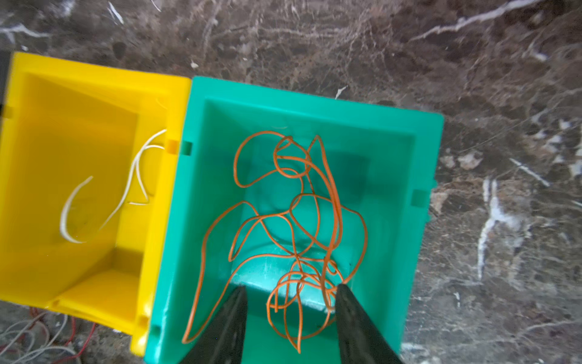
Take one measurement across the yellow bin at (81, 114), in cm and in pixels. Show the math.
Physical size ≈ 17.6 cm
Opposite edges: (60, 312), (101, 66)
Size in the image = √((101 - 60)² + (312 - 66)²) = 249 px
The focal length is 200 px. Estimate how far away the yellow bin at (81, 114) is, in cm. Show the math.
Distance from the camera = focal length · physical size / size in the image = 200 · 17.6 / 249 = 14.1 cm
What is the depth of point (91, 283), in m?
0.175
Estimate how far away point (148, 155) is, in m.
0.193
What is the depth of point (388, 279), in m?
0.091
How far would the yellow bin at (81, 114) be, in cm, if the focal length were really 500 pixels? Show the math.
Distance from the camera = focal length · physical size / size in the image = 500 · 17.6 / 249 = 35.3 cm
